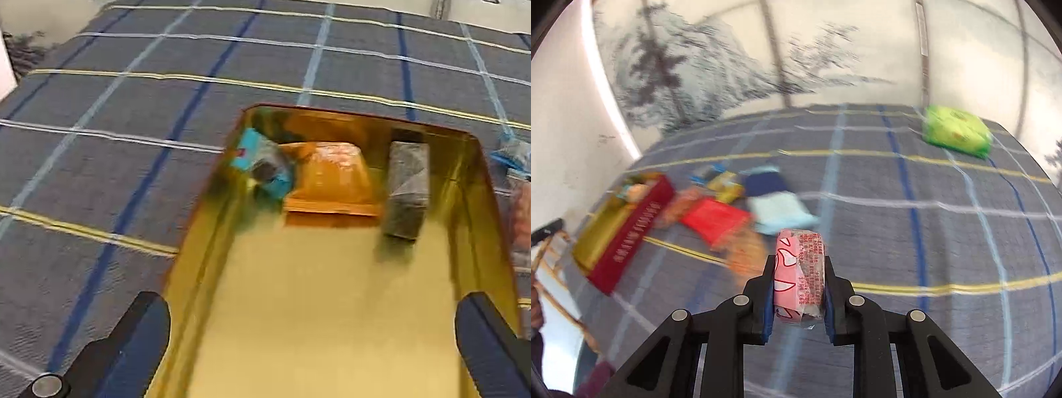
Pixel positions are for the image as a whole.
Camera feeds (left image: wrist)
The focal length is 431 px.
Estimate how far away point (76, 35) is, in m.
0.531
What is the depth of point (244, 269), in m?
0.267
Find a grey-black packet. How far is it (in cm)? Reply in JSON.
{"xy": [408, 190], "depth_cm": 27.6}
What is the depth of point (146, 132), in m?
0.364
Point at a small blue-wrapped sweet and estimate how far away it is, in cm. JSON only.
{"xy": [261, 163], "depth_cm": 29.4}
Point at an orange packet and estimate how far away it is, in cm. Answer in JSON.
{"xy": [335, 178], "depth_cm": 29.5}
